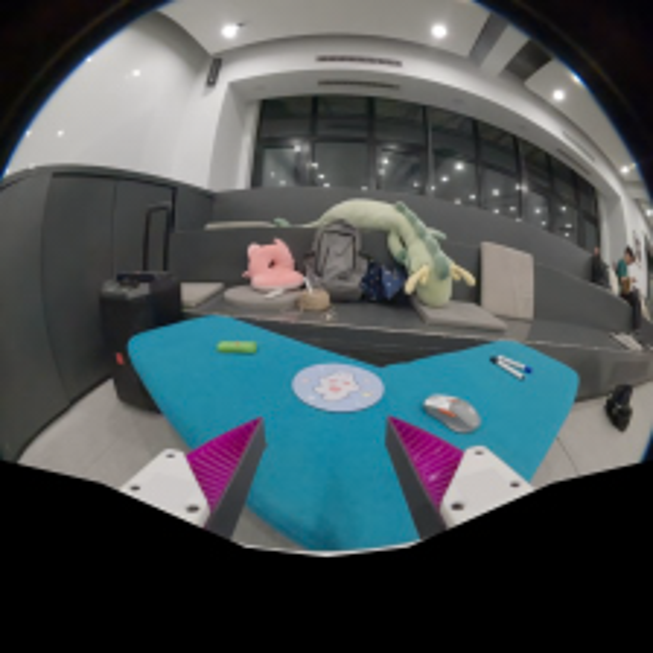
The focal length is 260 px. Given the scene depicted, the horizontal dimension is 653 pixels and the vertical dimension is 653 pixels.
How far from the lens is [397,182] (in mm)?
2573

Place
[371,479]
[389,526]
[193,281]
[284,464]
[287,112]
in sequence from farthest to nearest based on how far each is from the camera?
[287,112] > [193,281] > [284,464] > [371,479] > [389,526]

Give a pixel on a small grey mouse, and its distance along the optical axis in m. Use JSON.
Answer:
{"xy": [450, 412], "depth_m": 0.420}

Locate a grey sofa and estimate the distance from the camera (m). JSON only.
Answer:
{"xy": [205, 234], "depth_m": 1.487}

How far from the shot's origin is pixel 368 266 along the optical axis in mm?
1394

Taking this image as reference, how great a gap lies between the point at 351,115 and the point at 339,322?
9.418 ft

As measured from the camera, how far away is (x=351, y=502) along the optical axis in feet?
0.886

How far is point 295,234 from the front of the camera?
4.808 ft

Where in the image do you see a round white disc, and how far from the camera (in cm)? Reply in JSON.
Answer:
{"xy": [333, 386], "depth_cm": 55.2}

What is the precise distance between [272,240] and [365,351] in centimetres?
92.2

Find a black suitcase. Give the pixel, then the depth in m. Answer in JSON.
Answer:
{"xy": [135, 316], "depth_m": 0.713}

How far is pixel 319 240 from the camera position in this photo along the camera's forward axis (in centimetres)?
132.0

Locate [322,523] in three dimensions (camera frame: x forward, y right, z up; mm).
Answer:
(237, -6, -238)

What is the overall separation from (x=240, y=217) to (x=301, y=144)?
142.1cm

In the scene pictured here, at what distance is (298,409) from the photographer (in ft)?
1.524

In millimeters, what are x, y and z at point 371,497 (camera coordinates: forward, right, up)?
(280, 60, -228)

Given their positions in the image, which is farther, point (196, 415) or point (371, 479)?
point (196, 415)

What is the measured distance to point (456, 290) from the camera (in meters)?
1.468

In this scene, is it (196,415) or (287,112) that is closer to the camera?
(196,415)

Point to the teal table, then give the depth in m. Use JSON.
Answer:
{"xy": [292, 438], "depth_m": 0.386}

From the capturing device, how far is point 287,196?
189.9 centimetres

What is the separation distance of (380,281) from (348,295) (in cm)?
19.4
